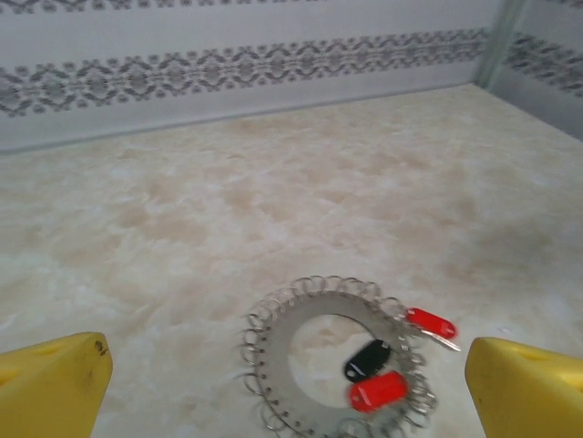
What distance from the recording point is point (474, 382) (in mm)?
92

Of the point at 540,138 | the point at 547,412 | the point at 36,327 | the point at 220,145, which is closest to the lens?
the point at 547,412

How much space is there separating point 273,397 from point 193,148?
1.278 ft

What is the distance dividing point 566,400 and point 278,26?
648 mm

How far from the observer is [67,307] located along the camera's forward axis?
341 mm

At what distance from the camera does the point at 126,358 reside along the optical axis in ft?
1.008

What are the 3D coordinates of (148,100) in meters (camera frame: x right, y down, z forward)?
(-0.225, -0.200, 0.588)

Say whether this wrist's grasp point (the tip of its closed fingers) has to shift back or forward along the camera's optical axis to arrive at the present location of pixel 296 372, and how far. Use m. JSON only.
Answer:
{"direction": "forward", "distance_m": 0.212}

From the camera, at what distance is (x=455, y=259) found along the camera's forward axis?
40.9 cm

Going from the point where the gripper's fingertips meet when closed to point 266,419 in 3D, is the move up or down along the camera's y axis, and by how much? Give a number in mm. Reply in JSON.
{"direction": "down", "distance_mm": 119}

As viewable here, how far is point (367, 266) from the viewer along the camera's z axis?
39.6 centimetres

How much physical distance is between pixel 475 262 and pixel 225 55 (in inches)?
19.25

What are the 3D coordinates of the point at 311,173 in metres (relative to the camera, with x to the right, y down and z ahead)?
(0.038, -0.069, 0.518)

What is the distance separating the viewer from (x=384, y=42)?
69.8 cm

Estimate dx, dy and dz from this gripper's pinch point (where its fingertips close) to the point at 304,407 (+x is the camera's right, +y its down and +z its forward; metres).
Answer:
(0.015, 0.114, 0.191)

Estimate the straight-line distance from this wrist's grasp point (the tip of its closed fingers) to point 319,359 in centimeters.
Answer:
23.9

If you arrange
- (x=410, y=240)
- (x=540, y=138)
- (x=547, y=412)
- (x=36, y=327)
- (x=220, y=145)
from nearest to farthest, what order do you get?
(x=547, y=412) < (x=36, y=327) < (x=410, y=240) < (x=220, y=145) < (x=540, y=138)

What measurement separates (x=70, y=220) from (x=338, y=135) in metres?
0.415

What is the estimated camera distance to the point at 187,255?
15.54 inches

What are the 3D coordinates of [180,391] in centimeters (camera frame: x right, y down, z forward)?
(-8.5, 13.7, 28.9)

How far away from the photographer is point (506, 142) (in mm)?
615

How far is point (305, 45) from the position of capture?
2.088 feet

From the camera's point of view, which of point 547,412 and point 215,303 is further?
point 215,303

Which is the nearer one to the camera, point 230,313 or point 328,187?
point 230,313

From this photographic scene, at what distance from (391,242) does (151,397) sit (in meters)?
0.296

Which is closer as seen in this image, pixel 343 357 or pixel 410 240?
pixel 343 357
